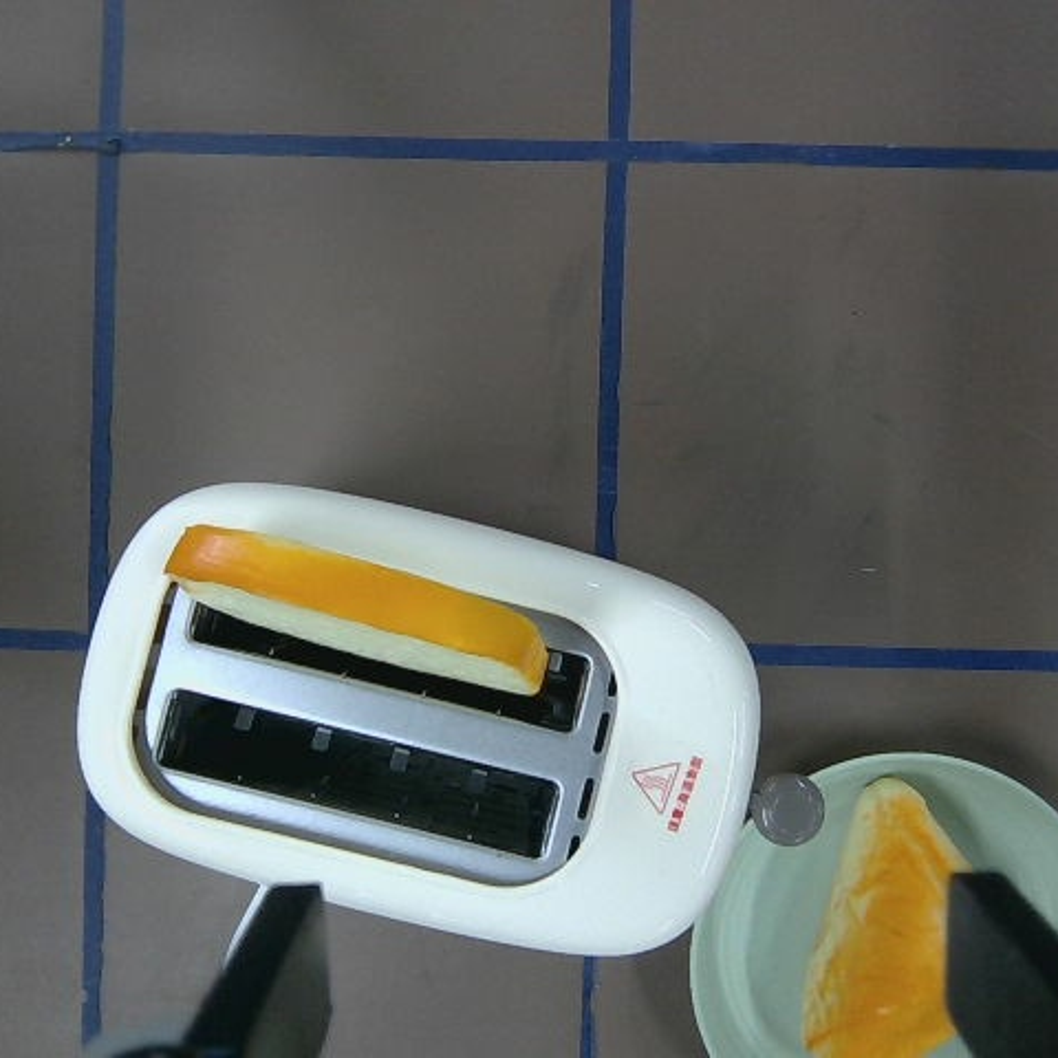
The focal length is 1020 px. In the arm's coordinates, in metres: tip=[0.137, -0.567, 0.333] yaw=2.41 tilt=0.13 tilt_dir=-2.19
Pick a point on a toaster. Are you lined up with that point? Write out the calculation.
Toaster: pixel (565, 816)
Spot straight below the gripper: (600, 724)
Gap right in the image ~ -0.012 m
Gap up in the image ~ -0.030 m
Image right, in the arm's axes = (cos(yaw), sin(yaw)) = (cos(2.41), sin(2.41)) = (-0.744, 0.668)
Image up, in the arm's axes = (-sin(yaw), cos(yaw)) = (-0.668, -0.744)
Move = gap right * image right + gap up * image up = -0.012 * (-0.744, 0.668) + (-0.030) * (-0.668, -0.744) = (0.029, 0.014) m
New position = tip + move = (0.137, -0.567) + (0.029, 0.014) = (0.166, -0.553) m
Distance to move = sqrt(0.029**2 + 0.014**2) = 0.032 m
Lined up (within 0.02 m)? 0.032 >= 0.02, so no
